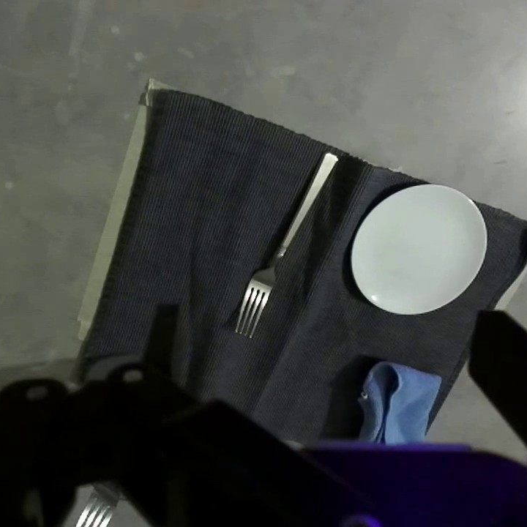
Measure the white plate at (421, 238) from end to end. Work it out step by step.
Real span ≈ 14.1 cm
Edge pixels: (356, 280), (482, 217)
Span in pixels = √((482 - 356)² + (280 - 217)²) = 141 px
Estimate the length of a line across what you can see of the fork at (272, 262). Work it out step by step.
Real span ≈ 20.5 cm
Edge pixels: (239, 333), (325, 153)
Span in pixels = √((325 - 239)² + (333 - 153)²) = 199 px
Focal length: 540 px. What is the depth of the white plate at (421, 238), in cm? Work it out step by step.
Depth = focal length × real span / span in pixels = 540 × 14.1 / 141 = 54.0 cm
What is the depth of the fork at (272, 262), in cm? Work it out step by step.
Depth = focal length × real span / span in pixels = 540 × 20.5 / 199 = 55.6 cm
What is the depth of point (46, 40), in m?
0.464
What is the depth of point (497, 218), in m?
0.555
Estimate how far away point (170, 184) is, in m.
0.513
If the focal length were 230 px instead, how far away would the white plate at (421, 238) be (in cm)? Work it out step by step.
Depth = focal length × real span / span in pixels = 230 × 14.1 / 141 = 23.0 cm
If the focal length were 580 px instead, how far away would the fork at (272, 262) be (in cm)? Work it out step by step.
Depth = focal length × real span / span in pixels = 580 × 20.5 / 199 = 59.7 cm
